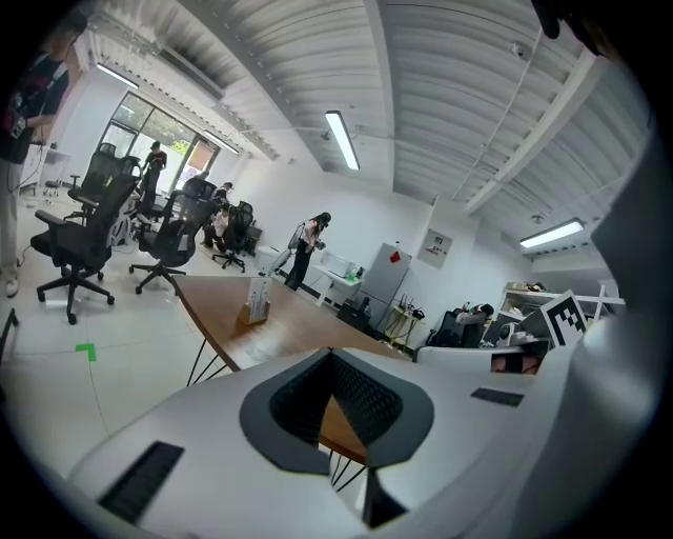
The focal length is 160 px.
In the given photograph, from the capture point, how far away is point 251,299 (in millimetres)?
453

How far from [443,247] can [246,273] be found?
360.2cm

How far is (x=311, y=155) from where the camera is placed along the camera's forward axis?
3014mm

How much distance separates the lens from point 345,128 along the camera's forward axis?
1.659 metres

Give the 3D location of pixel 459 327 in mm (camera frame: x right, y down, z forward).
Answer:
(2155, 1056, 2181)

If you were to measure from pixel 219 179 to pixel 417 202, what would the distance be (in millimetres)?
5515

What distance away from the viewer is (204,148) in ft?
10.216

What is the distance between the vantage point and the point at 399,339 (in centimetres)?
237.5

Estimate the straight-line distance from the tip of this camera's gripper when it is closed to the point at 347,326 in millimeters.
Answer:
718

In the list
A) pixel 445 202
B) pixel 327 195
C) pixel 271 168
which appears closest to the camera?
pixel 445 202

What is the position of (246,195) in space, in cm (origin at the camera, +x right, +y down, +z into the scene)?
(-258.2, -213.6, 425.0)

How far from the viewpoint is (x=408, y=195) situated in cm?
296.9

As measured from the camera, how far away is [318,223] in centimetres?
248.3

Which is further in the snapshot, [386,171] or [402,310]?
[386,171]

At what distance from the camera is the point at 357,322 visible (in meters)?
2.064

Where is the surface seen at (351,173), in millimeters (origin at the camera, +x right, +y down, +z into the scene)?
(451, -2124, 3331)

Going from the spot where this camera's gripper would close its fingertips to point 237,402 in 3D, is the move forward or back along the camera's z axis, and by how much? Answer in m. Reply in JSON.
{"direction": "back", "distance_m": 0.050}

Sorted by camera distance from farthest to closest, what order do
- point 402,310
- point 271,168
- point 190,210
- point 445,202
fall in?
point 271,168 > point 445,202 > point 402,310 > point 190,210

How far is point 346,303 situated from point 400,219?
6.642ft

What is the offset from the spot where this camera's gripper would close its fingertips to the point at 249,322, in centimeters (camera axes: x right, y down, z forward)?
(-26.2, 12.2, 33.4)

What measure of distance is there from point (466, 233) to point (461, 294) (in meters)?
1.128

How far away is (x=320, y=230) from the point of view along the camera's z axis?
2579 mm

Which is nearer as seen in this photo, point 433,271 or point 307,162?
point 433,271

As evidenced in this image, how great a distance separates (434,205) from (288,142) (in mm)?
3507

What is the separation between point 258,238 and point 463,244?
451.1 centimetres

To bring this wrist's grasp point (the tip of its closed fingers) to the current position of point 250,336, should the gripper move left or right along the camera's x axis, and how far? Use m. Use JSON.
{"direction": "left", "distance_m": 0.241}

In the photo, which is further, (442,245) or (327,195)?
(327,195)
